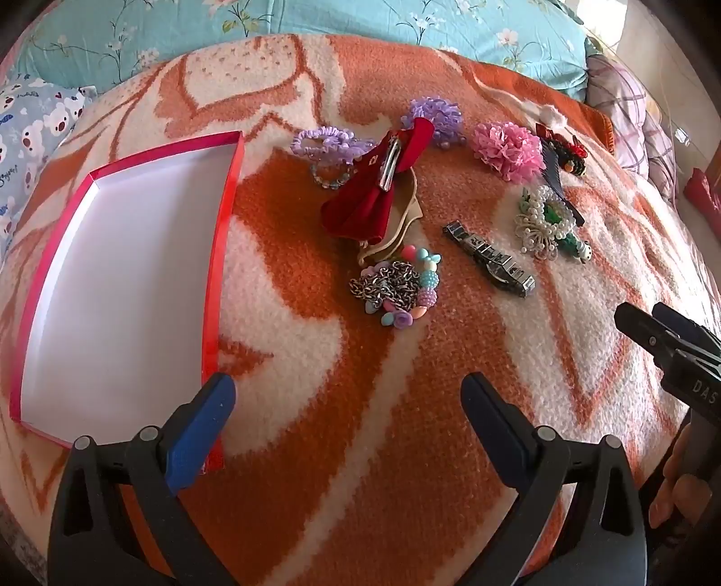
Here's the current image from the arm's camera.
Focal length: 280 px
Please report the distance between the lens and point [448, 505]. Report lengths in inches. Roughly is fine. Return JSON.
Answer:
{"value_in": 5}
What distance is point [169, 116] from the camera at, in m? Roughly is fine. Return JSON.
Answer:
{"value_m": 0.27}
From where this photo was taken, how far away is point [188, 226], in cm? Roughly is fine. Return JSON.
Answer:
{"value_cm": 20}
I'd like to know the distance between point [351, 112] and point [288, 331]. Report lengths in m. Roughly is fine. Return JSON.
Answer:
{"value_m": 0.30}
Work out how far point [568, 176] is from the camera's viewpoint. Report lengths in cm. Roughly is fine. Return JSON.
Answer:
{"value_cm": 26}
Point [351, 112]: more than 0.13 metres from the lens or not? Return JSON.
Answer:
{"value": true}
